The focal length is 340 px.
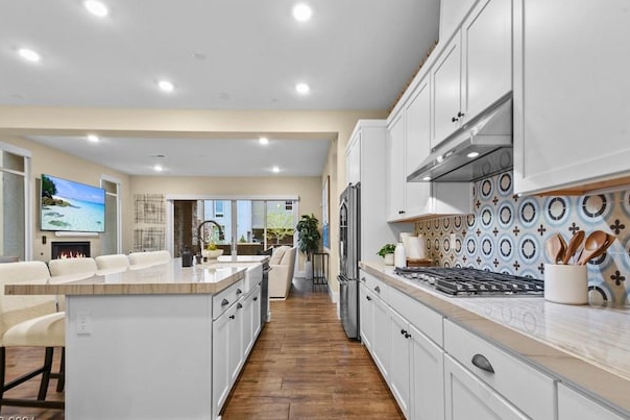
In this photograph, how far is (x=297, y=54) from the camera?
10.0 feet

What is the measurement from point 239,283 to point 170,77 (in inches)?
93.0

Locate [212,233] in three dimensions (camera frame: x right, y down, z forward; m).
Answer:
(-2.87, 0.67, 9.34)

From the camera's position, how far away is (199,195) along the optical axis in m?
9.07

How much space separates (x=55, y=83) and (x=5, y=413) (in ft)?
10.5

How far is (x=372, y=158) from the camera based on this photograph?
11.1ft

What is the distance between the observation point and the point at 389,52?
3040 millimetres

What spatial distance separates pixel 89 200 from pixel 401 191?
6.79 metres

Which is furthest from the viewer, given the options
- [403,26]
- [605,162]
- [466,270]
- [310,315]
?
[310,315]

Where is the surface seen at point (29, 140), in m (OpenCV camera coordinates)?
(-4.78, -1.17, 5.58)

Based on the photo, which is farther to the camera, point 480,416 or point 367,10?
point 367,10

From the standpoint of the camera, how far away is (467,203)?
2.35m

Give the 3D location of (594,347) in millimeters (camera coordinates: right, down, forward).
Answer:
(614, 304, 747)

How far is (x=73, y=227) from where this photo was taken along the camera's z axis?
6451 millimetres

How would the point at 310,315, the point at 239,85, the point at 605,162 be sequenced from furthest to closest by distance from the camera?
1. the point at 310,315
2. the point at 239,85
3. the point at 605,162

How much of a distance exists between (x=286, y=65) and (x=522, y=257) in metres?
2.58

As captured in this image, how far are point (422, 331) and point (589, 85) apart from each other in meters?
1.13

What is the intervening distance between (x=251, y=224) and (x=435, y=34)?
287 inches

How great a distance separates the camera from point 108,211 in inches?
322

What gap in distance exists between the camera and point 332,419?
1995 mm

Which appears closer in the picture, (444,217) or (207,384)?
(207,384)

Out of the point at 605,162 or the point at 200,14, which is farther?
the point at 200,14

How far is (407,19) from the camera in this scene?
2.58 m
